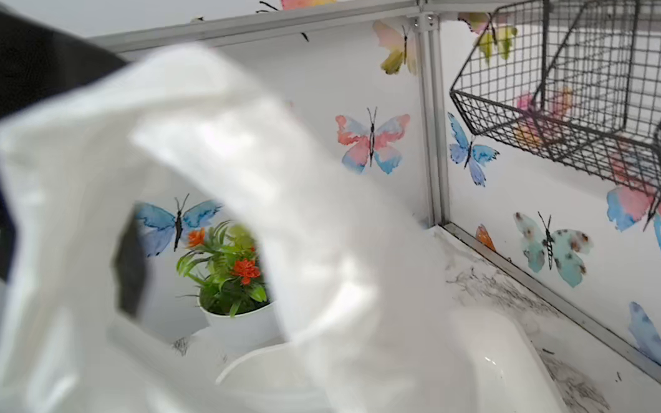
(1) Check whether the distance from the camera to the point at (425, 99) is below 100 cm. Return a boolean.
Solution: True
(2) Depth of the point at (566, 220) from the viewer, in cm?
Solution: It's about 54.7 cm away.
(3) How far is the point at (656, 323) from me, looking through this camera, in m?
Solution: I'd say 0.454 m.
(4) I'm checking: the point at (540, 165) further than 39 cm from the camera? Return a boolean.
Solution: True
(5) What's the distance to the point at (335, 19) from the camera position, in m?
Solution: It's about 0.636 m away.
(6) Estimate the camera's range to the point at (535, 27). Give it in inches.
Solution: Estimated at 19.5 in.
